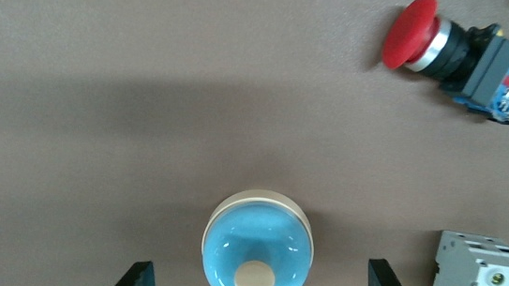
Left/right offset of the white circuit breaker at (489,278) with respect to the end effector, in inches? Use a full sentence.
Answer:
To line the gripper up with the white circuit breaker at (489,278), it needs to move 4.4in to the right.
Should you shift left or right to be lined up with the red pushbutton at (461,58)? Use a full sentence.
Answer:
To reach the red pushbutton at (461,58), the hand has to go right.
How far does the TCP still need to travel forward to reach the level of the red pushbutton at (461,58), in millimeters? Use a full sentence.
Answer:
Only counting the approach direction, the red pushbutton at (461,58) is forward of the fingertip plane by 18mm.
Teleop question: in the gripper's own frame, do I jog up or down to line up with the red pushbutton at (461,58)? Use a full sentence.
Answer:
In the tool frame, pointing straight at the red pushbutton at (461,58) requires the gripper to move up.
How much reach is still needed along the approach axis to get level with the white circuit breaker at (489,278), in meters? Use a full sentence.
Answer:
Along the gripper's pointing direction, the white circuit breaker at (489,278) lies ahead of the fingertips by 0.010m.
